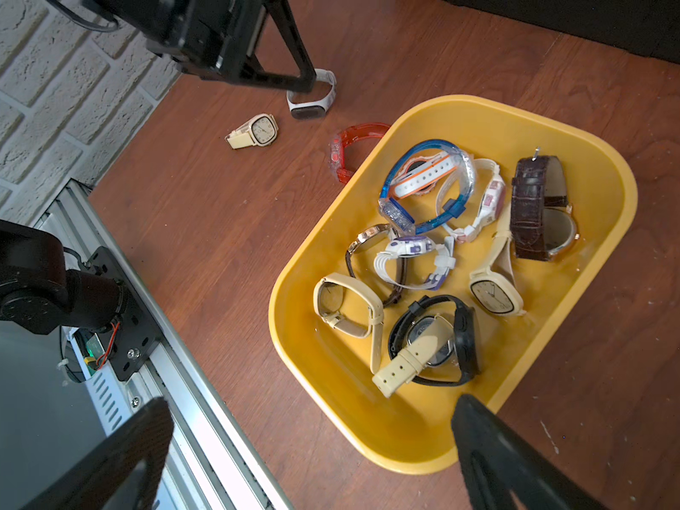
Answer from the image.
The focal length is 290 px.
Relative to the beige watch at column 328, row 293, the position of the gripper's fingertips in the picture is lower.
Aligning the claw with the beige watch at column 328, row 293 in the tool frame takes 1.0 cm right and 6.4 cm down.
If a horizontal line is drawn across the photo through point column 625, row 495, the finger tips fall above it.
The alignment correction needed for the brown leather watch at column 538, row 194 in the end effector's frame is 14.6 cm right and 3.5 cm up.
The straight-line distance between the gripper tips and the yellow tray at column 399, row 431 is 14.9 cm.
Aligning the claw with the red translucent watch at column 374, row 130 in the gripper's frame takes 6.1 cm right and 5.9 cm up.
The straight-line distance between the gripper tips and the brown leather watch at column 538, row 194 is 19.4 cm.
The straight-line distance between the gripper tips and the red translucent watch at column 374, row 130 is 28.7 cm.
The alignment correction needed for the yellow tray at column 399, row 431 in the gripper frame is 6.1 cm right and 11.6 cm down.
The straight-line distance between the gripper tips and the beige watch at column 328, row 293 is 17.4 cm.
